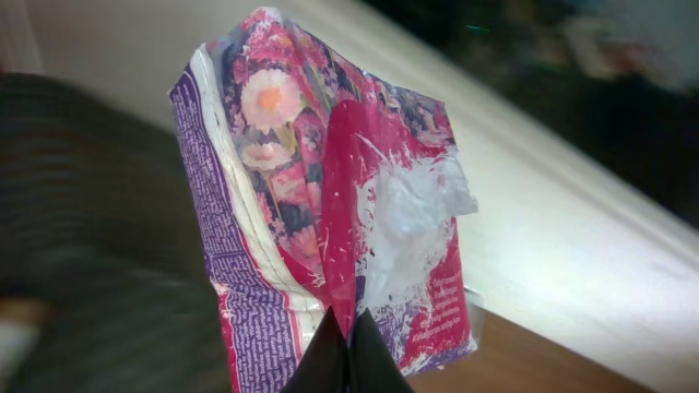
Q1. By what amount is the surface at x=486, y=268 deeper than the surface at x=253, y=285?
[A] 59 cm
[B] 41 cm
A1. A

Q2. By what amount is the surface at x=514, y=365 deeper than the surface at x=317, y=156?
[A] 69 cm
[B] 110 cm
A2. A

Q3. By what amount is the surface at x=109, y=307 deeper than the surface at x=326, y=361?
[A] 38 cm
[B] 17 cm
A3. A

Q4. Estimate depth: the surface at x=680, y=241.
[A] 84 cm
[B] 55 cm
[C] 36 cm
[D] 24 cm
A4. B

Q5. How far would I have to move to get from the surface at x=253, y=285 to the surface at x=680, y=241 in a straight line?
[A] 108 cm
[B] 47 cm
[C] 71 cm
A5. C

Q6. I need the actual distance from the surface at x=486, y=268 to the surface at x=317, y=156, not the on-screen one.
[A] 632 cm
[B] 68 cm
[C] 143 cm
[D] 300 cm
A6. B

